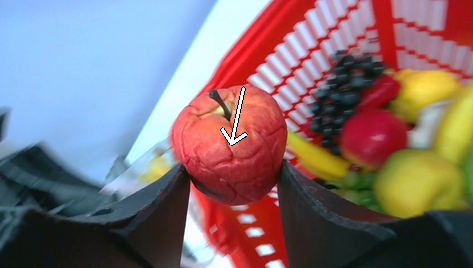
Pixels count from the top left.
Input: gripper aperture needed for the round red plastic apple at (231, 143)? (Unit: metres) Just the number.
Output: 0.058
